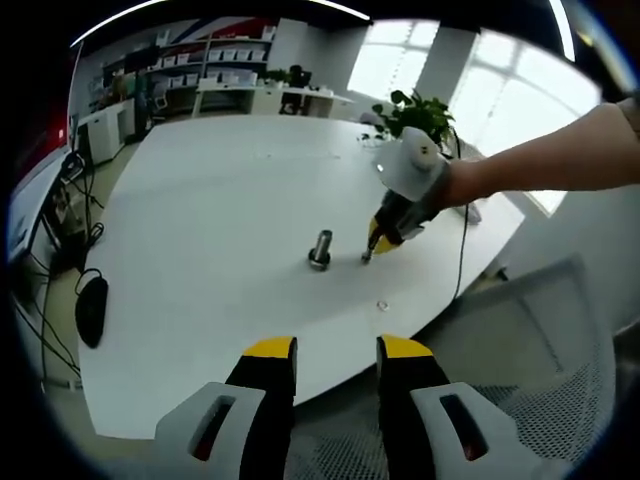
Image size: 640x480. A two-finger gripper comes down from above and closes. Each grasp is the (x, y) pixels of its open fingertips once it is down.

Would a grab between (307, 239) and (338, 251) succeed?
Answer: Yes

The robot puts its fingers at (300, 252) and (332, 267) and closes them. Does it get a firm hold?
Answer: No

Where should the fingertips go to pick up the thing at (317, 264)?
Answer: [[302, 246], [340, 251]]

